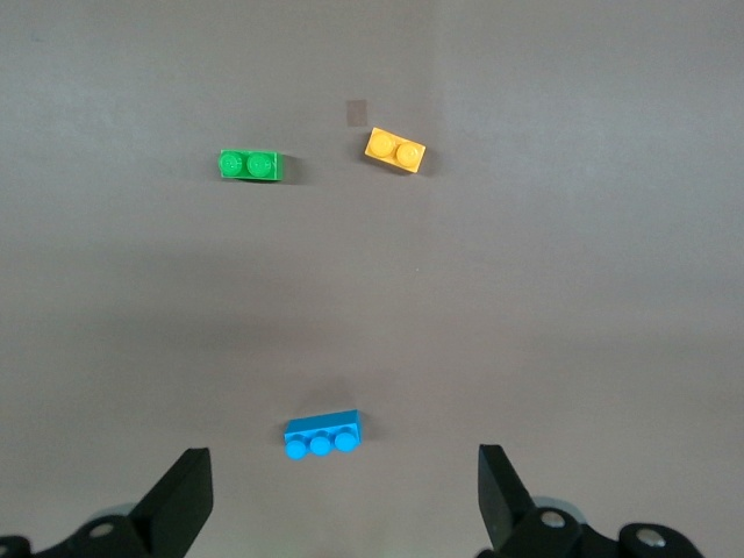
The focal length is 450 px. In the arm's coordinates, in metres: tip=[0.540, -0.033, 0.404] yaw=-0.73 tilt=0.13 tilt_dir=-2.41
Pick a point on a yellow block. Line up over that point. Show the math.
Yellow block: at (395, 149)
Where the gripper would land: (371, 261)
Error right in the image ≈ 0.031 m
Error up in the image ≈ 0.133 m
Image right, in the arm's axes = (cos(yaw), sin(yaw)) = (cos(-0.73), sin(-0.73)) = (0.745, -0.667)
Image up, in the arm's axes = (-sin(yaw), cos(yaw)) = (0.667, 0.745)
Move = error right × image right + error up × image up = 0.031 × (0.745, -0.667) + 0.133 × (0.667, 0.745) = (0.112, 0.078) m
New position = tip + move = (0.540, -0.033) + (0.112, 0.078) = (0.652, 0.045) m
Length of the move = √(0.112² + 0.078²) = 0.136 m
Already lined up (within 0.02 m)? 0.136 ≥ 0.02, so no
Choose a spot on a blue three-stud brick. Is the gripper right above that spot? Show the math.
Blue three-stud brick: at (321, 436)
Where the gripper would land: (371, 261)
Error right in the image ≈ -0.066 m
Error up in the image ≈ -0.212 m
Image right, in the arm's axes = (cos(yaw), sin(yaw)) = (cos(-0.73), sin(-0.73)) = (0.745, -0.667)
Image up, in the arm's axes = (-sin(yaw), cos(yaw)) = (0.667, 0.745)
Move = error right × image right + error up × image up = -0.066 × (0.745, -0.667) + (-0.212) × (0.667, 0.745) = (-0.191, -0.114) m
New position = tip + move = (0.540, -0.033) + (-0.191, -0.114) = (0.349, -0.147) m
Length of the move = √((-0.191)² + (-0.114)²) = 0.222 m
Lined up (within 0.02 m)? 0.222 ≥ 0.02, so no
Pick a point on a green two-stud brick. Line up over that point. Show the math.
Green two-stud brick: at (252, 166)
Where the gripper would land: (371, 261)
Error right in the image ≈ -0.125 m
Error up in the image ≈ 0.116 m
Image right, in the arm's axes = (cos(yaw), sin(yaw)) = (cos(-0.73), sin(-0.73)) = (0.745, -0.667)
Image up, in the arm's axes = (-sin(yaw), cos(yaw)) = (0.667, 0.745)
Move = error right × image right + error up × image up = -0.125 × (0.745, -0.667) + 0.116 × (0.667, 0.745) = (-0.016, 0.170) m
New position = tip + move = (0.540, -0.033) + (-0.016, 0.170) = (0.524, 0.137) m
Length of the move = √((-0.016)² + 0.170²) = 0.171 m
Already lined up (within 0.02 m)? 0.171 ≥ 0.02, so no
